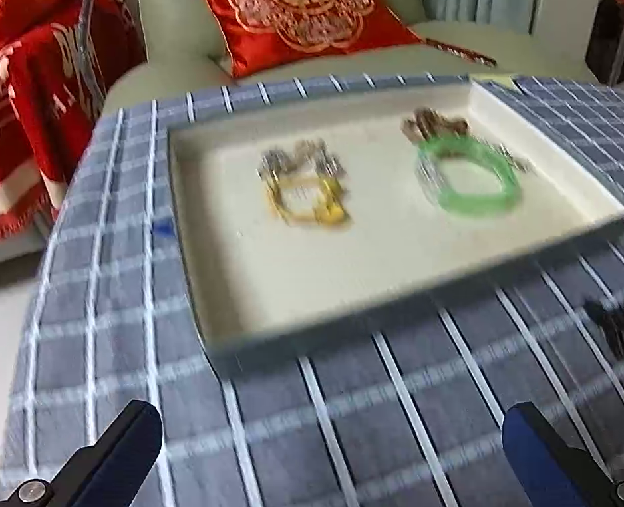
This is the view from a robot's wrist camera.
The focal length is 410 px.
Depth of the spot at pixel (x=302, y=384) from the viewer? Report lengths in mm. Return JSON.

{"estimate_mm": 188}

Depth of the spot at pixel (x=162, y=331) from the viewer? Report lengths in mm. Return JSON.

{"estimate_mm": 214}

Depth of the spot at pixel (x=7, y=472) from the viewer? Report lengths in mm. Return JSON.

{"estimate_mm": 149}

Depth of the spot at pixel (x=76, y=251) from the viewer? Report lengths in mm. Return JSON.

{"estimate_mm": 257}

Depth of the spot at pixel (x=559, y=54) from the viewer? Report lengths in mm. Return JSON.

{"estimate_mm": 751}

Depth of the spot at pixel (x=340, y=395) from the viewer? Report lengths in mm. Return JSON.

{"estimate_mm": 183}

